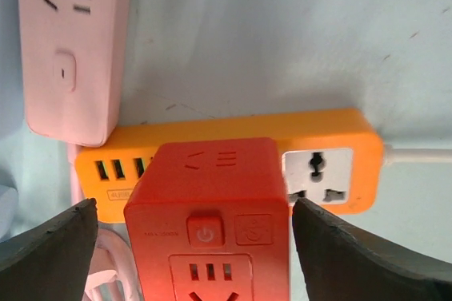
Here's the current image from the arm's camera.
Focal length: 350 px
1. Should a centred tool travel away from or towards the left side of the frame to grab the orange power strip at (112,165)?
Towards
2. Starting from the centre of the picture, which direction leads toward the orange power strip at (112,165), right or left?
Left
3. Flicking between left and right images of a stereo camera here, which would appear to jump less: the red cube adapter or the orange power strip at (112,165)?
The orange power strip
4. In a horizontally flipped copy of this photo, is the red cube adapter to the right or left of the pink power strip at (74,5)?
Left
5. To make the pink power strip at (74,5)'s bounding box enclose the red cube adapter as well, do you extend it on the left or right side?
Right
